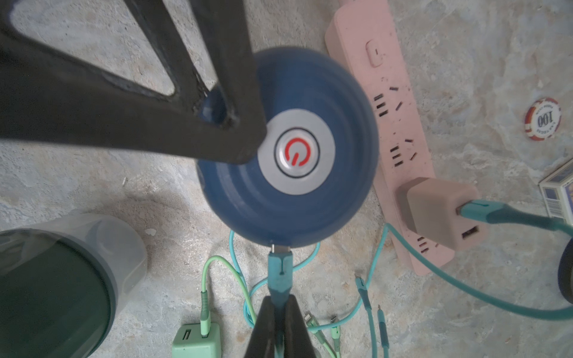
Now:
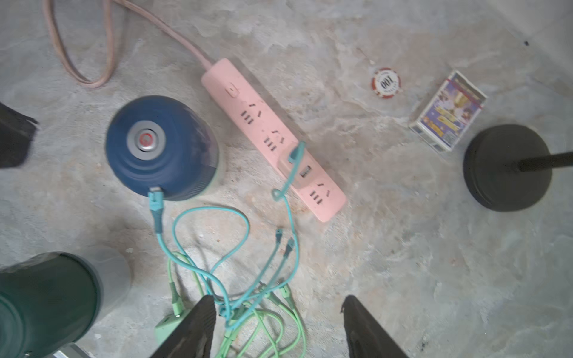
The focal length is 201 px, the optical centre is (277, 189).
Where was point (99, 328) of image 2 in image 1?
hidden
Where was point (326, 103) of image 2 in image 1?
[466, 119]
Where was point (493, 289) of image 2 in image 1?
out of view
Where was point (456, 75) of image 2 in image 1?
out of view
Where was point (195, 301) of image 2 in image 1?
[227, 317]
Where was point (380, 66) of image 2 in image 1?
[547, 93]
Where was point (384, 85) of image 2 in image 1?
[540, 122]
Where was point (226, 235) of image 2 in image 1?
hidden
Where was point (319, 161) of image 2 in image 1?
hidden
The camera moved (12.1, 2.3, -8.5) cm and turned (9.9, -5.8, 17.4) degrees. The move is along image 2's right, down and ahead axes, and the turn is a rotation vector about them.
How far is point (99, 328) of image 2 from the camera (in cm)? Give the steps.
Same point in image 1: hidden, so can't triangulate
Depth by eye ≈ 26.5 cm
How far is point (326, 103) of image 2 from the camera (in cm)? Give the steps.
Same point in image 1: (466, 119)
Lens distortion: small
Corrected for the turn = (466, 119) rotated by (-9.9, 5.8, -17.4) degrees = (466, 94)
Shift in x = 466 - 326 = 140 px
Pixels from centre = 466 - 277 = 189 px
Depth = (focal length · move right - pixels from centre · move ahead) / shift = (201 · 12.1 - 189 · (-8.5)) / 140 = (2432.1 - (-1606.5)) / 140 = 4038.6 / 140 = 28.8 cm
